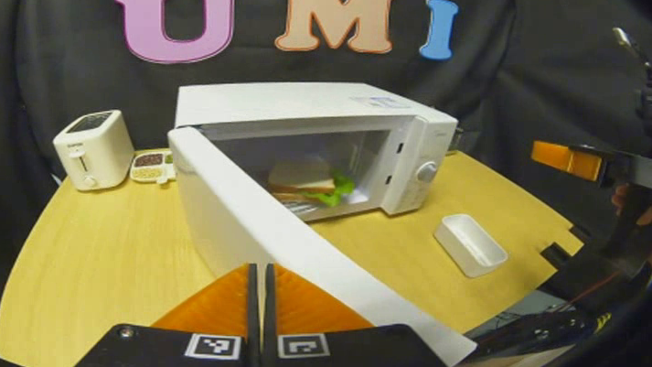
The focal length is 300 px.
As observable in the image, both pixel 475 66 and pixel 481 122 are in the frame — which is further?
pixel 481 122

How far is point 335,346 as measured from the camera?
74 mm

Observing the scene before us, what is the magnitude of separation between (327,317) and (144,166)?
64.8 centimetres

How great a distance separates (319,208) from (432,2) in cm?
76.2

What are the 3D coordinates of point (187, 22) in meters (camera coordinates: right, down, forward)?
(-0.303, -0.427, 0.526)

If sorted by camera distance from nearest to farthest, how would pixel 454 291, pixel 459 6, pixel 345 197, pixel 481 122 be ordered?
pixel 454 291 < pixel 345 197 < pixel 459 6 < pixel 481 122

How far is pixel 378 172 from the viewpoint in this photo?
19.35 inches

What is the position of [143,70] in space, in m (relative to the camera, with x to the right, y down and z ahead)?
(-0.435, -0.312, 0.558)

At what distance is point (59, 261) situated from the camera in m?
0.298

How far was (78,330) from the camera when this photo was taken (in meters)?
0.220

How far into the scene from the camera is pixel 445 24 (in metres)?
0.736

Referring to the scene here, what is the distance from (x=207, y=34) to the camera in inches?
22.00

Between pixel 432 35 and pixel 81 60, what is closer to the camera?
pixel 81 60

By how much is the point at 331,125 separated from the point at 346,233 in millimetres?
216

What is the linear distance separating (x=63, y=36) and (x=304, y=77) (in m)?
0.656

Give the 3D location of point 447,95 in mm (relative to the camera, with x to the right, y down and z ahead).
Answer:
(417, -312, 873)

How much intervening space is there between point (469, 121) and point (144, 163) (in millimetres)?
1124

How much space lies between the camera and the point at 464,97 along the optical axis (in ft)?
2.976

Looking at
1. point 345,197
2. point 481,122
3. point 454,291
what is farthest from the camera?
point 481,122

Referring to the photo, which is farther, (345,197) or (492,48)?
(492,48)

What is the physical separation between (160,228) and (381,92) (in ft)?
1.620

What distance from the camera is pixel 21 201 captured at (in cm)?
44.8

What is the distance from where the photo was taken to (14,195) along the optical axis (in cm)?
41.8
